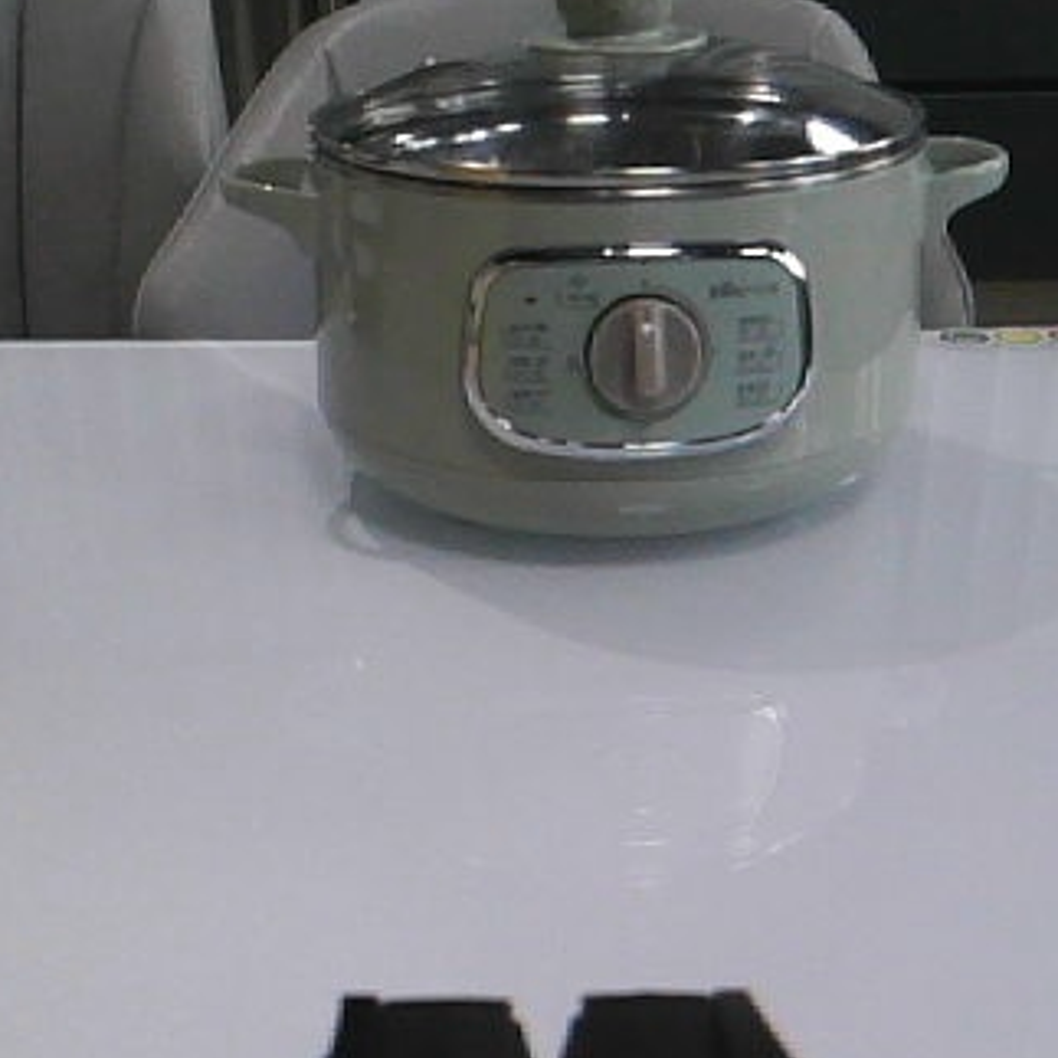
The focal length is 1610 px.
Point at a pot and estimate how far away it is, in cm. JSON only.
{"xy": [617, 250], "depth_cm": 53.9}
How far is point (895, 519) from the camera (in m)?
0.642
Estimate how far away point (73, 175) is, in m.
1.444
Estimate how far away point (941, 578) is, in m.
0.595
